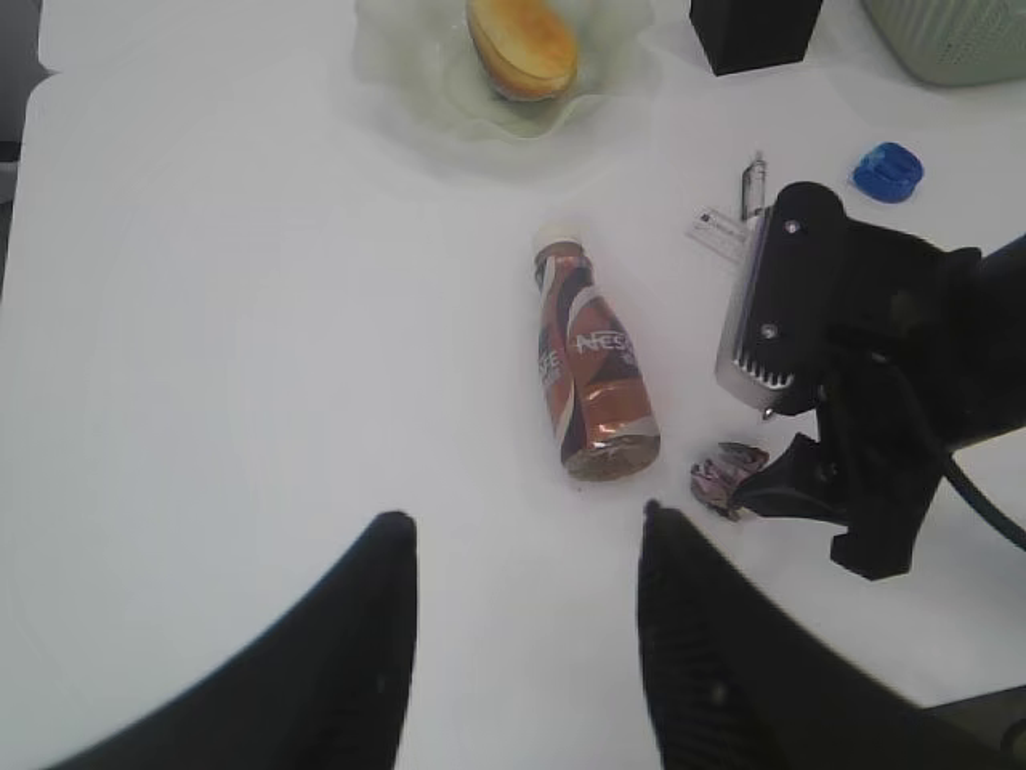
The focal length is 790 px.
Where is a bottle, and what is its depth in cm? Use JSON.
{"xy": [603, 424], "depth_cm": 42.1}
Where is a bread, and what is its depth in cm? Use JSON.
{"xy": [525, 47], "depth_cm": 55.3}
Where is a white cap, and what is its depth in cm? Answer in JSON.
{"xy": [561, 231], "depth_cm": 50.4}
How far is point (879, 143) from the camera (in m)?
0.579
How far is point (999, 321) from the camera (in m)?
0.244
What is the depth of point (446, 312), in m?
0.522
